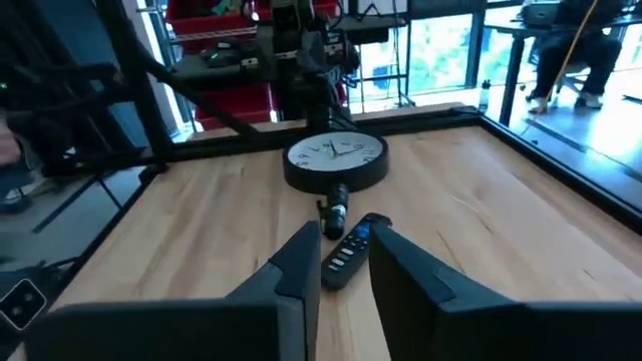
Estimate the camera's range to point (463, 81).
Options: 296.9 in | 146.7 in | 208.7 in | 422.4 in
146.7 in
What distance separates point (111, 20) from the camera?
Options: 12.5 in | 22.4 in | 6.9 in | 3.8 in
22.4 in
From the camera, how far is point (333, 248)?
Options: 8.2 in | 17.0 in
17.0 in
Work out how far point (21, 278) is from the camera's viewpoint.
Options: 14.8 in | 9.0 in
14.8 in
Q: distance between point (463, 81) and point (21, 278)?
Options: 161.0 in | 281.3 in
161.0 in
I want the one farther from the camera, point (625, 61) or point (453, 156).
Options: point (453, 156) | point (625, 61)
point (625, 61)
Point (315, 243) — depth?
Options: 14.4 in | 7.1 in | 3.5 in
3.5 in
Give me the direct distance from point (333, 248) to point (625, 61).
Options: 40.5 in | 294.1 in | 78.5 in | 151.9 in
151.9 in
